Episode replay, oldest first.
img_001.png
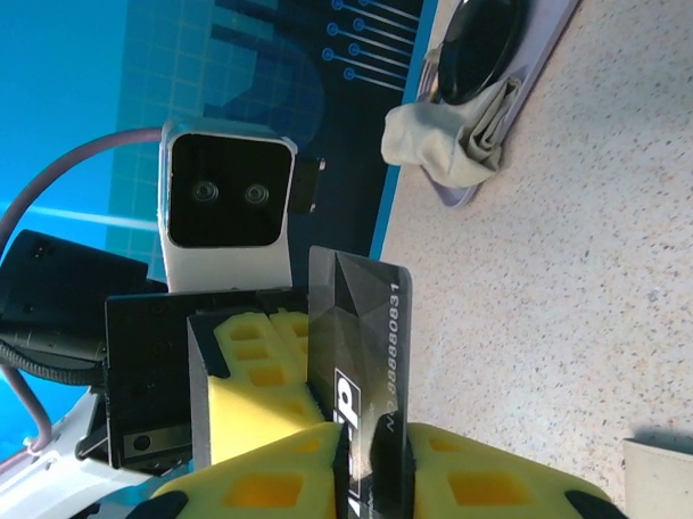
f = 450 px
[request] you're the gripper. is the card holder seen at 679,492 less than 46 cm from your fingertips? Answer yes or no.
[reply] Yes.
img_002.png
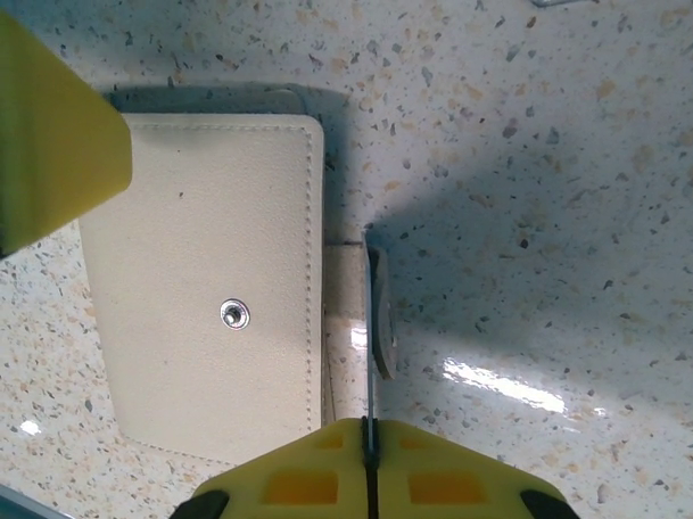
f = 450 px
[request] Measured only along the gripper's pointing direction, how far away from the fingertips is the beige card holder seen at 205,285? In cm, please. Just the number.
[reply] 4.0
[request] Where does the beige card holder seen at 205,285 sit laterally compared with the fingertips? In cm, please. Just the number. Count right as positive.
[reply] -4.5
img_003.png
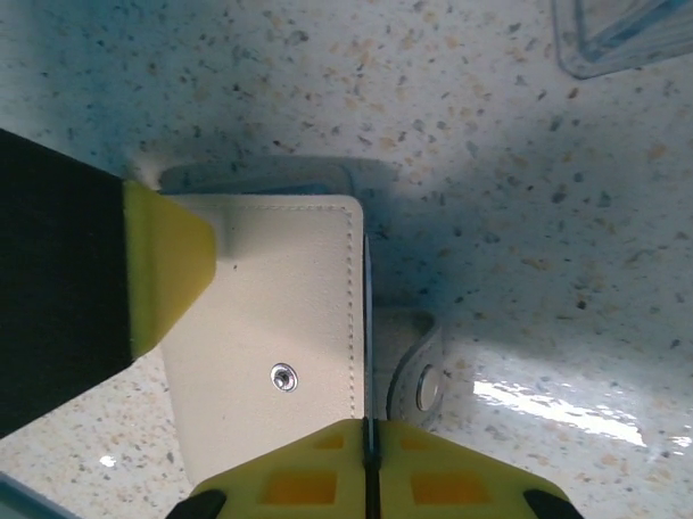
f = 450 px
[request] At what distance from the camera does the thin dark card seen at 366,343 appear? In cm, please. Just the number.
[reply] 11.1
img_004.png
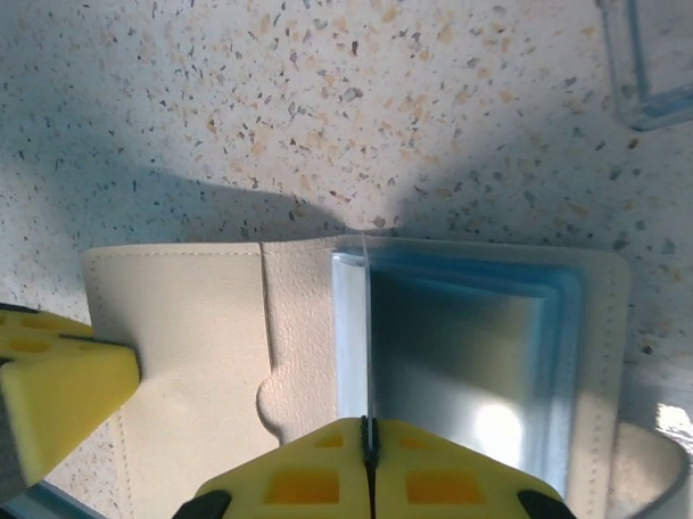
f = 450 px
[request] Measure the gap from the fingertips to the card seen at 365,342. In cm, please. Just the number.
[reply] 3.5
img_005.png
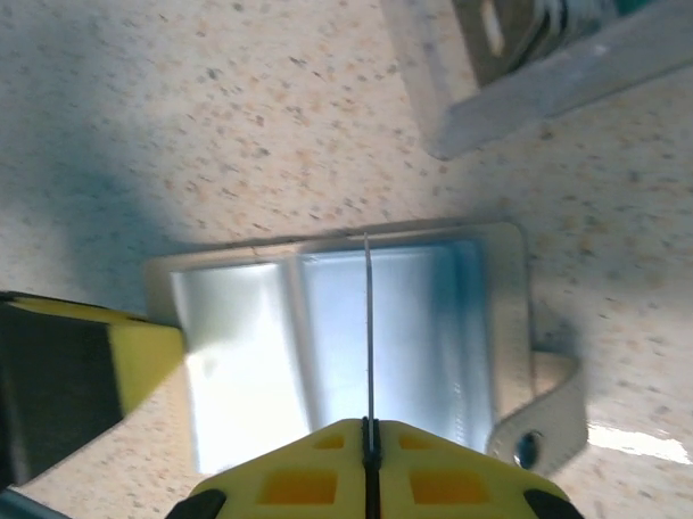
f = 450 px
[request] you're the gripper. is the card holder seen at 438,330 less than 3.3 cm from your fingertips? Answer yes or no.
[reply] No.
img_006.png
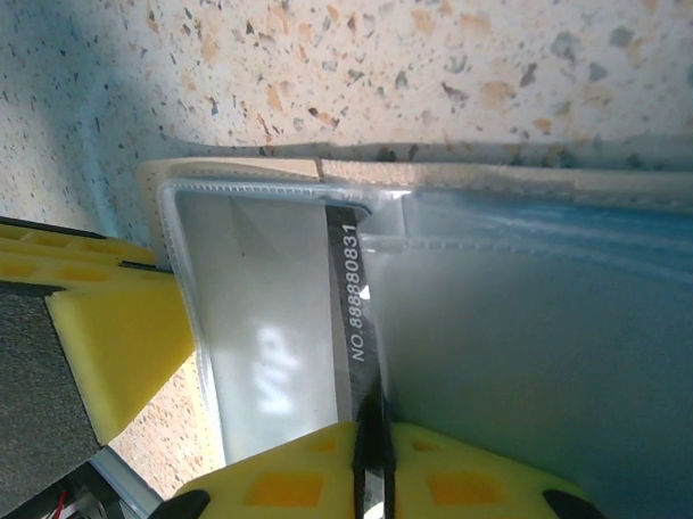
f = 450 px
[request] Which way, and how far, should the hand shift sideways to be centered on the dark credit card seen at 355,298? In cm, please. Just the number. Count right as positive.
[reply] -0.3
